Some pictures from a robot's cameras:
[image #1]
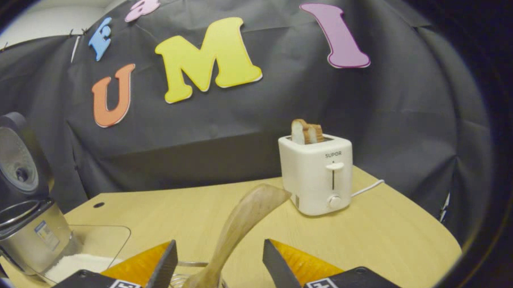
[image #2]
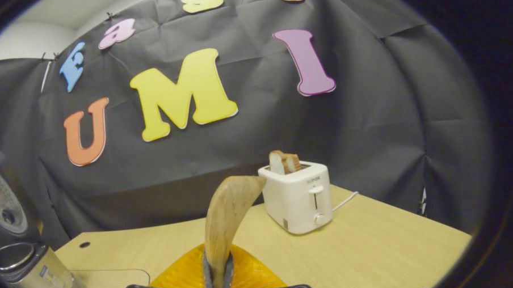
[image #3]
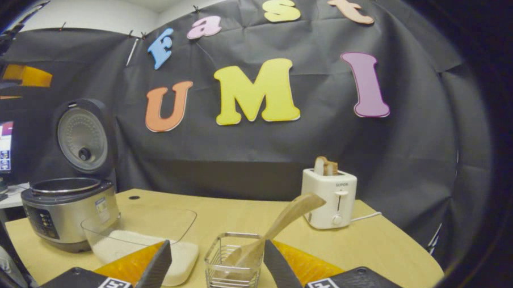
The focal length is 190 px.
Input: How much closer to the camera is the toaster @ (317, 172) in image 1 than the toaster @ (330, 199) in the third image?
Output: 8.7 cm
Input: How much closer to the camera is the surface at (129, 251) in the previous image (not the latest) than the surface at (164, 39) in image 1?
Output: 21.7 cm
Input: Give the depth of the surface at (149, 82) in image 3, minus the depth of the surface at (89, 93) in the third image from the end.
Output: 31.9 cm
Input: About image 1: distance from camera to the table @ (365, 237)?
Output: ~25.6 cm
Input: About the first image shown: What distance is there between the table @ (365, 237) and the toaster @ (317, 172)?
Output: ~17.7 cm
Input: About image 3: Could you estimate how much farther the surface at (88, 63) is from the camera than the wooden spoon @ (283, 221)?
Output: ~65.1 cm
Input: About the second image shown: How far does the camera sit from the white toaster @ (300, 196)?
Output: ~38.8 cm
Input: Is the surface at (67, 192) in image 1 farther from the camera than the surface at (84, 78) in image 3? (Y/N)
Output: N
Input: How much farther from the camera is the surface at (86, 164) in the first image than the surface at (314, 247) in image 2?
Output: 41.1 cm
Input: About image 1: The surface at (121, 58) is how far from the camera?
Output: ~65.3 cm
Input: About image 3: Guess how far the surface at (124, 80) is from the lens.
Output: ~111.4 cm
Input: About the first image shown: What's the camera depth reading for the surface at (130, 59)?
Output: ~64.4 cm
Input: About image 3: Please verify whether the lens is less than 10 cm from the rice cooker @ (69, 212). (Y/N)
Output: N
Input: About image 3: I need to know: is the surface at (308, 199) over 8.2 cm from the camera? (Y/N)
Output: Y
